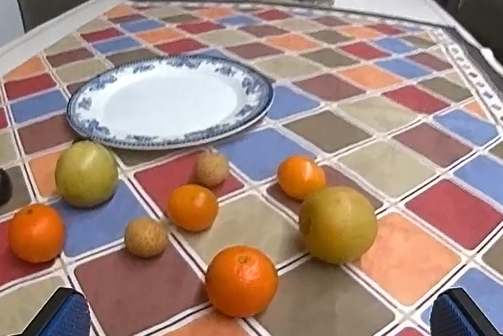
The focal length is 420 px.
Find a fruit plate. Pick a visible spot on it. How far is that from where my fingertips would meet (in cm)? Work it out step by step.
Where the fingertips would meet: pixel (264, 282), depth ≈ 12.9 cm
Fruit plate: pixel (170, 102), depth ≈ 43.1 cm
Ahead = object depth - fingertip depth = 43.1 - 12.9 = 30.2 cm
Right of the fingertips ≈ -9.7 cm
Down from the fingertips ≈ -10.5 cm
Straight-line distance = sqrt(ahead^2 + right^2 + down^2) = sqrt(30.2^2 + (-9.7)^2 + (-10.5)^2) = 33.4 cm
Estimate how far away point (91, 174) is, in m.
0.28
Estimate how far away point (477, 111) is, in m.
0.46
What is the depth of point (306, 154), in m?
0.36
